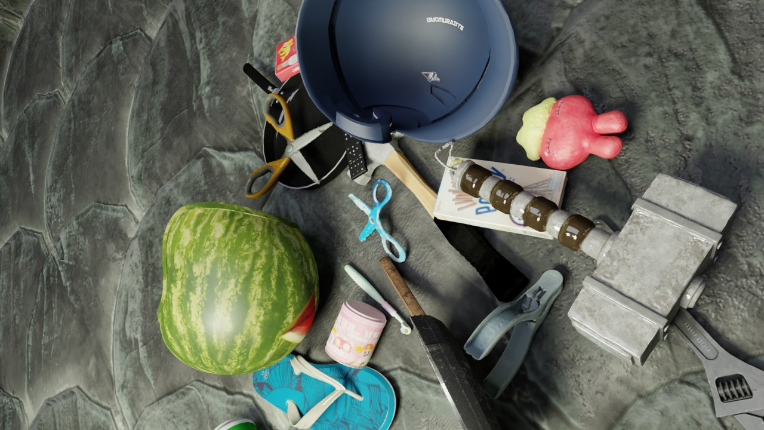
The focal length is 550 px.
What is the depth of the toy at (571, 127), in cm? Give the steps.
Edges: (518, 131), (624, 130)
Physical span across the view ≈ 12.7 cm
Apparent span = √((624 − 518)² + (131 − 130)²) = 106 px
Depth = focal length × physical span / apparent span = 550 × 12.7 / 106 = 65.9 cm
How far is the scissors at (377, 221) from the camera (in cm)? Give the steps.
Edges: (377, 179), (397, 262)
Physical span across the view ≈ 12.4 cm
Apparent span = √((397 − 377)² + (262 − 179)²) = 85 px
Depth = focal length × physical span / apparent span = 550 × 12.4 / 85 = 80.2 cm
